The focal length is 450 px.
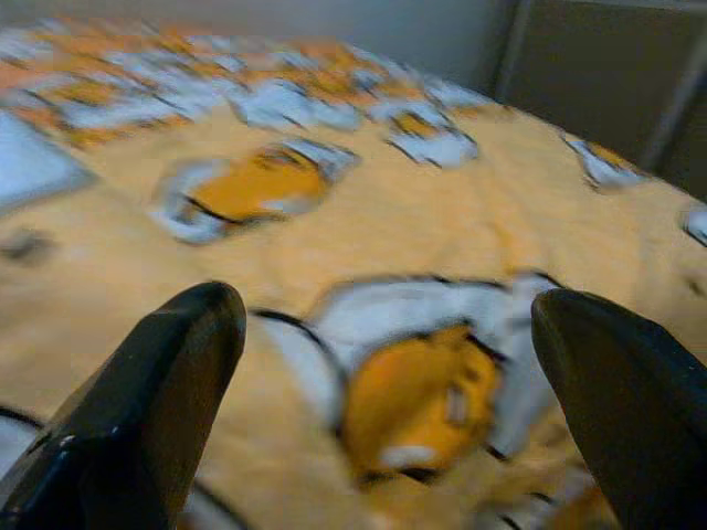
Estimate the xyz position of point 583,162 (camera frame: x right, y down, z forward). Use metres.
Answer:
(0.293, -0.126, 0.565)

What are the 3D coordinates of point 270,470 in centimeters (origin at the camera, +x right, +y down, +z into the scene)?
(-4.1, 10.3, 22.3)

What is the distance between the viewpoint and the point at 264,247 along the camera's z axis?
34.6 centimetres

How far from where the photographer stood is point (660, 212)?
0.49m

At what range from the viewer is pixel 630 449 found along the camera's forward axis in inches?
2.87

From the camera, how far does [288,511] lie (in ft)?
0.74

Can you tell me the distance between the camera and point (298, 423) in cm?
23.4

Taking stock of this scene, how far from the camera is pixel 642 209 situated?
1.602ft

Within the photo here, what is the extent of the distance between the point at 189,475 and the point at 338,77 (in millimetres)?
849

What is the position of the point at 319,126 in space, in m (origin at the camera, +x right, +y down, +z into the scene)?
(-0.041, -0.176, 0.580)

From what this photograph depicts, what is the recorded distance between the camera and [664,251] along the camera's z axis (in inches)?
17.45

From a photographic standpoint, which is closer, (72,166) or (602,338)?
(602,338)

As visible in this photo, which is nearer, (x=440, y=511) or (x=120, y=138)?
(x=440, y=511)

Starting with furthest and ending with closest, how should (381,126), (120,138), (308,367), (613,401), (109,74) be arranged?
(109,74)
(381,126)
(120,138)
(308,367)
(613,401)

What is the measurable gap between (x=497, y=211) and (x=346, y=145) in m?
0.20

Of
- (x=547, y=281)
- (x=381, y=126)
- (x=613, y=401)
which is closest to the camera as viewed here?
(x=613, y=401)

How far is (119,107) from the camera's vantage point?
59.6 cm

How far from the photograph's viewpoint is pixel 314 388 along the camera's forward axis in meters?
0.28

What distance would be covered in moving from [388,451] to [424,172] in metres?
0.29

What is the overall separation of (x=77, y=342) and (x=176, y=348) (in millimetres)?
194

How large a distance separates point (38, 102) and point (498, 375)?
0.64 metres

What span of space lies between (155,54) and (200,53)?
0.09m

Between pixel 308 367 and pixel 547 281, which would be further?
pixel 547 281
